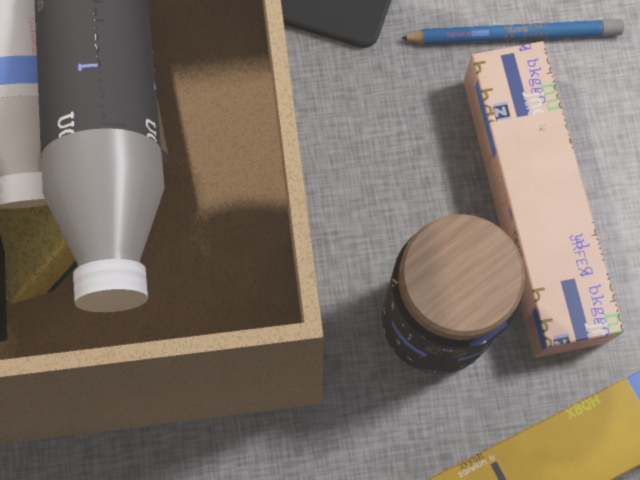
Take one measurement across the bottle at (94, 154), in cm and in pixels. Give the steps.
Physical size: about 5.1 cm
Endpoints: (41, 157), (160, 151)
Apparent size = sqrt((160 - 41)^2 + (157 - 151)^2) = 119 px
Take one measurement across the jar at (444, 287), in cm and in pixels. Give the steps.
Physical size: about 6.5 cm
Endpoints: (402, 248), (497, 337)
Apparent size = sqrt((497 - 402)^2 + (337 - 248)^2) = 130 px
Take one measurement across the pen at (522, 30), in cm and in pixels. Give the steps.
Physical size: about 14.1 cm
Endpoints: (401, 37), (623, 26)
Apparent size = sqrt((623 - 401)^2 + (37 - 26)^2) = 222 px
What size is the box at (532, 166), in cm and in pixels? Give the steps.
Physical size: about 18.2 cm
Endpoints: (503, 49), (579, 348)
Apparent size = sqrt((579 - 503)^2 + (348 - 49)^2) = 309 px
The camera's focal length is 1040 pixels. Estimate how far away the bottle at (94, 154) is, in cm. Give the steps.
Distance from the camera = focal length * physical size / apparent size = 1040 * 5.1 / 119 = 44.6 cm
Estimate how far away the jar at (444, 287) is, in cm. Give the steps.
Distance from the camera = focal length * physical size / apparent size = 1040 * 6.5 / 130 = 52.0 cm
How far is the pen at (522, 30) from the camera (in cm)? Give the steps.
Distance from the camera = focal length * physical size / apparent size = 1040 * 14.1 / 222 = 66.1 cm
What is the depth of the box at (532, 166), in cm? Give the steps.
Distance from the camera = focal length * physical size / apparent size = 1040 * 18.2 / 309 = 61.3 cm
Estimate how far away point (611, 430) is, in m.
0.561
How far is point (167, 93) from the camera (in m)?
0.653
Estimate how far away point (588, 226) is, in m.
0.591
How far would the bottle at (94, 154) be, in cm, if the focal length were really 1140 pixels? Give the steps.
Distance from the camera = focal length * physical size / apparent size = 1140 * 5.1 / 119 = 48.9 cm
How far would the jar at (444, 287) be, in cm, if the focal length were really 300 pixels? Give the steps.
Distance from the camera = focal length * physical size / apparent size = 300 * 6.5 / 130 = 15.0 cm
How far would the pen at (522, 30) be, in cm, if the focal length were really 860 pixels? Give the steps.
Distance from the camera = focal length * physical size / apparent size = 860 * 14.1 / 222 = 54.6 cm
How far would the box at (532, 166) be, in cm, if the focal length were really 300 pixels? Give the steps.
Distance from the camera = focal length * physical size / apparent size = 300 * 18.2 / 309 = 17.7 cm
